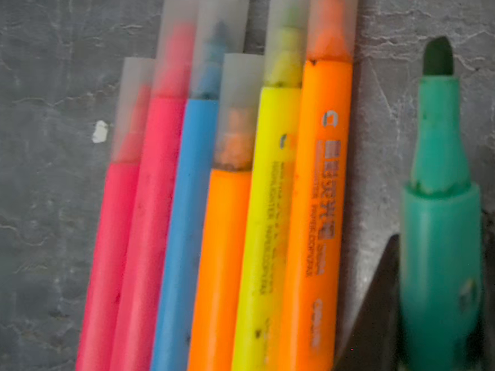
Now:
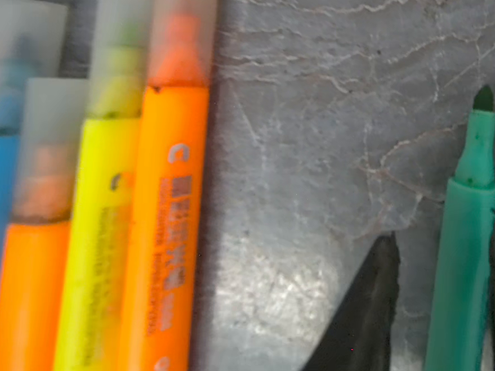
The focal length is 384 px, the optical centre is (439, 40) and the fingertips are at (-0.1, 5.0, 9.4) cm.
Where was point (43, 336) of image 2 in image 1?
[233, 263]
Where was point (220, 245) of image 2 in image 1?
[362, 208]
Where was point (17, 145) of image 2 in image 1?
[217, 107]
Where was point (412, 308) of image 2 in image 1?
out of view
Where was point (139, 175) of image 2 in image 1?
[300, 136]
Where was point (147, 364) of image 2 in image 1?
[305, 302]
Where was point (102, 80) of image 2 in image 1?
[273, 55]
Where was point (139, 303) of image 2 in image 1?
[300, 247]
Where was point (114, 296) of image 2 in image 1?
[282, 239]
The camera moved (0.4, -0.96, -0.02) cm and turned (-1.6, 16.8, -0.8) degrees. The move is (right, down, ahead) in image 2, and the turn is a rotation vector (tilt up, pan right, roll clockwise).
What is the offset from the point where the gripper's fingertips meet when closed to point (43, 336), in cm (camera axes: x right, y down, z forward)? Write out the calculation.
In image 1: (233, 263)
Lens distortion: small
With the camera's turn undone = (233, 263) rotated by (1.6, -16.8, 0.8) degrees = (57, 297)
Shift in y = 297 − 336 = -39 px
Pixels from centre = 297 − 40 = 257 px
Depth = (focal length × move down − pixels from centre × move ahead) / shift = (384 × (-0.96) − 257 × (-0.02)) / (-39) = (-368.64 − (-5.14)) / (-39) = -363.5 / (-39) = 9.3 cm
Right of the camera ≈ -9.7 cm
Down from the camera ≈ 6.8 cm
Offset = (right, down, depth) − fingertips = (-9.7, 6.8, 9.3) − (-0.1, 5.0, 9.4) = (-9.6, 1.8, -0.1) cm
Between the fingers? no
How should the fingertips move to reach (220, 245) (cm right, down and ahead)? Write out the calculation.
In image 1: (362, 208)
Lens distortion: small
With the camera's turn undone = (362, 208) rotated by (1.6, -16.8, 0.8) degrees = (233, 211)
Shift in y = 211 − 245 = -34 px
Pixels from centre = 211 − 40 = 171 px
Depth = (focal length × move down − pixels from centre × move ahead) / shift = (384 × (-0.96) − 171 × (-0.02)) / (-34) = (-368.64 − (-3.42)) / (-34) = -365.22 / (-34) = 10.7 cm
Right of the camera ≈ -6.1 cm
Down from the camera ≈ 5.3 cm
Offset = (right, down, depth) − fingertips = (-6.1, 5.3, 10.7) − (-0.1, 5.0, 9.4) = (-6.0, 0.3, 1.3) cm
Between the fingers? no
